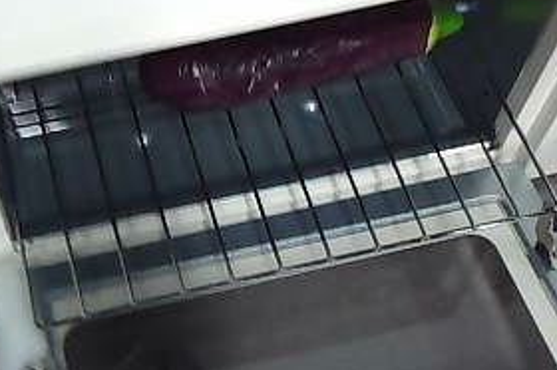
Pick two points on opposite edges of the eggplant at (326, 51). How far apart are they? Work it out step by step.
Physical span: about 14.5 cm
Endpoints: (145, 89), (432, 30)
Apparent span = sqrt((432 - 145)^2 + (89 - 30)^2) = 293 px
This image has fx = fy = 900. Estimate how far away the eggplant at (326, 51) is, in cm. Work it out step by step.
Depth = focal length * physical span / apparent span = 900 * 14.5 / 293 = 44.5 cm
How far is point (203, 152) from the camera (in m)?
0.493
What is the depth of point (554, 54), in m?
0.410
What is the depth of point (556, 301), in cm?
43.9
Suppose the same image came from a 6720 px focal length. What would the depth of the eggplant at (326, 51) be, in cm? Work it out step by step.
Depth = focal length * physical span / apparent span = 6720 * 14.5 / 293 = 332.6 cm
